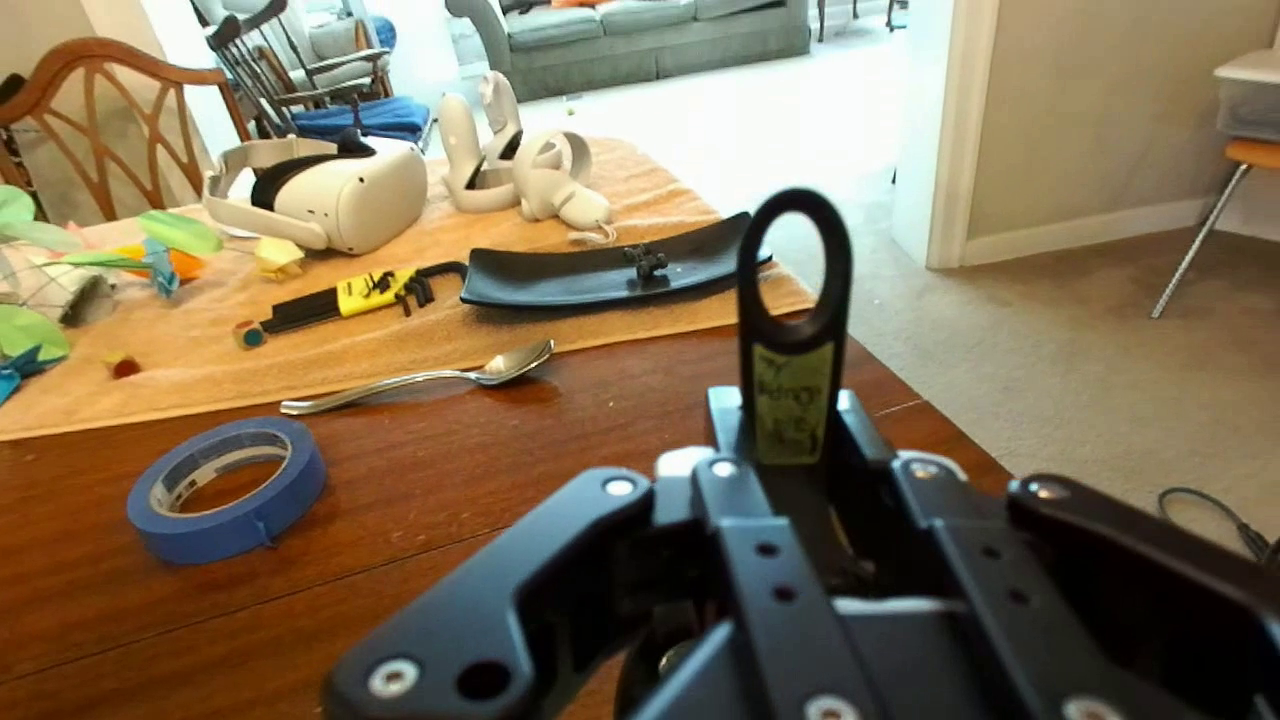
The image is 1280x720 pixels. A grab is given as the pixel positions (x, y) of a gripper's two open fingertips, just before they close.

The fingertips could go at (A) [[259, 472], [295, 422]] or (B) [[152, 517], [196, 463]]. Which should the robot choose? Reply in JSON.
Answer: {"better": "A", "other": "too_narrow"}

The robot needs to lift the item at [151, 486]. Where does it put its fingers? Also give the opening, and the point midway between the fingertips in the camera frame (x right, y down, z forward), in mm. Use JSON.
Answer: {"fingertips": [[107, 529], [211, 492]], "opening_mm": 59, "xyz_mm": [-300, 91, 456]}

